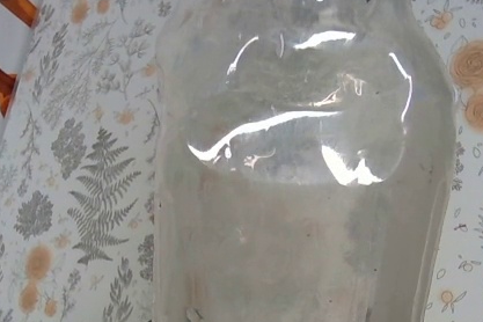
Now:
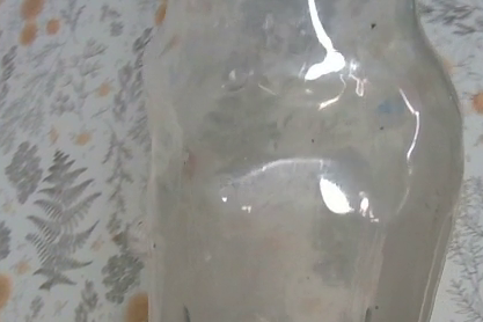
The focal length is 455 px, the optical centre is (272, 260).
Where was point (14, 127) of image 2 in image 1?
[61, 104]
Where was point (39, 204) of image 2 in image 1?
[82, 180]
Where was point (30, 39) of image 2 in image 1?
[81, 18]
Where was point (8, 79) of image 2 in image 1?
[58, 56]
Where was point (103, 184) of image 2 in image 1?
[144, 163]
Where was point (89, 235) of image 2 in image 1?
[127, 213]
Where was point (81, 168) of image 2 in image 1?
[123, 147]
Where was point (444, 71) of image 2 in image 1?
out of view
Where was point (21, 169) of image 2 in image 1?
[66, 145]
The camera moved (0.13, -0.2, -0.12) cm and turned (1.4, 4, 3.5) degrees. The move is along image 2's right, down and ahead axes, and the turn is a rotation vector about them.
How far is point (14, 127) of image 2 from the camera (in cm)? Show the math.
Same point in image 1: (61, 104)
Lens distortion: small
Corrected for the turn = (61, 104) rotated by (-1.4, -4, -3.5) degrees = (14, 125)
Disparity in y = 125 - 127 = -2 px, too small to triangulate
Depth ~ 53.5 cm
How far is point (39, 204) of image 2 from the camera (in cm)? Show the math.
Same point in image 1: (82, 180)
Lens distortion: small
Corrected for the turn = (82, 180) rotated by (-1.4, -4, -3.5) degrees = (40, 202)
Disparity in y = 202 - 204 = -2 px, too small to triangulate
Depth ~ 49.8 cm
